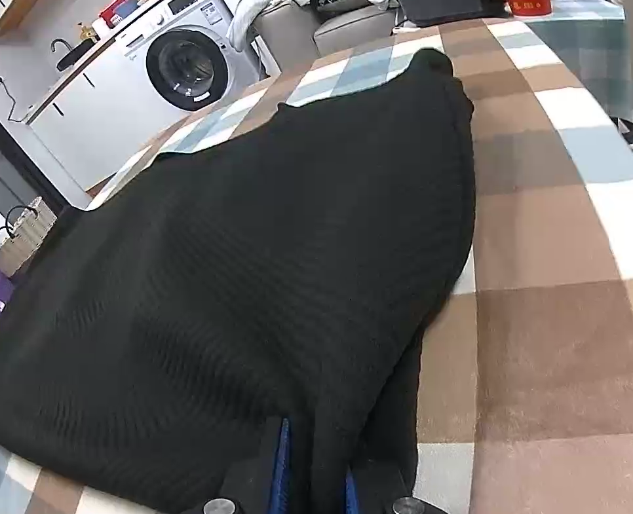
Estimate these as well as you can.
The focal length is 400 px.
> Length of the straight line joining the black knit garment at (x=241, y=275) and point (x=345, y=25)? No need to be exact. Tell me briefly. Not visible? Then just say "N/A".
~162 centimeters
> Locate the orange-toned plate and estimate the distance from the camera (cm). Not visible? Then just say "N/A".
N/A
> What's the extra depth of point (x=575, y=173) beyond point (x=437, y=335)? No need to be exact. Tell me briefly.
Roughly 4 centimeters.
